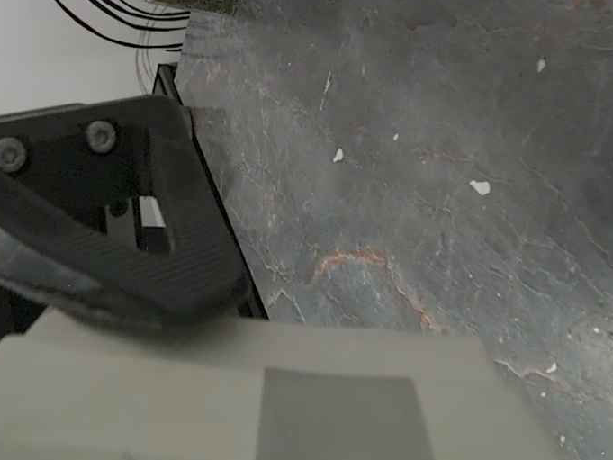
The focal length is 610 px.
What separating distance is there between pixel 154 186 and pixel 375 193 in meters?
0.219

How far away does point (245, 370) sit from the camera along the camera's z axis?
0.275ft

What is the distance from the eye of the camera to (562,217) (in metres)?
0.236

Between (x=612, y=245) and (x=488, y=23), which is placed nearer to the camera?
(x=612, y=245)

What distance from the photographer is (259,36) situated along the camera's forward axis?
18.87 inches

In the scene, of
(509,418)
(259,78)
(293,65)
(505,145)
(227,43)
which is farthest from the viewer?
(227,43)

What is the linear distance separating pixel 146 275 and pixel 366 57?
10.85 inches

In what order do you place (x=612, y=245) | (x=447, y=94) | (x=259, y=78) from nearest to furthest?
(x=612, y=245) < (x=447, y=94) < (x=259, y=78)

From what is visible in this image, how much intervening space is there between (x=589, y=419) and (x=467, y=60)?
0.460 ft

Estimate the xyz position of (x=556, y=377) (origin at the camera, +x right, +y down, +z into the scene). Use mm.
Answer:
(89, 47, 240)

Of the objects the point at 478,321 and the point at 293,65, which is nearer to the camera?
the point at 478,321

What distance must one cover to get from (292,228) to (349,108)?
9.5 centimetres

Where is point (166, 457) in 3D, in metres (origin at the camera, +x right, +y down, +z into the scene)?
(-0.016, 0.023, 0.070)

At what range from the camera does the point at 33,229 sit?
0.106 meters

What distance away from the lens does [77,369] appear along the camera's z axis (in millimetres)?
80

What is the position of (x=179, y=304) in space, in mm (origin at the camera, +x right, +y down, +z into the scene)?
(-20, 10, 93)

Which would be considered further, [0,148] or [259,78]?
[259,78]

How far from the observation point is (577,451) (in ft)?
0.764

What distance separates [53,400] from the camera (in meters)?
0.075

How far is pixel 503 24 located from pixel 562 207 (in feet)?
0.251

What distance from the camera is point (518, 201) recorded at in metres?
0.252

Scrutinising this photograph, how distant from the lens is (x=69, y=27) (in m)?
0.674

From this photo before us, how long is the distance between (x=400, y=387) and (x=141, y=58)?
71.8cm
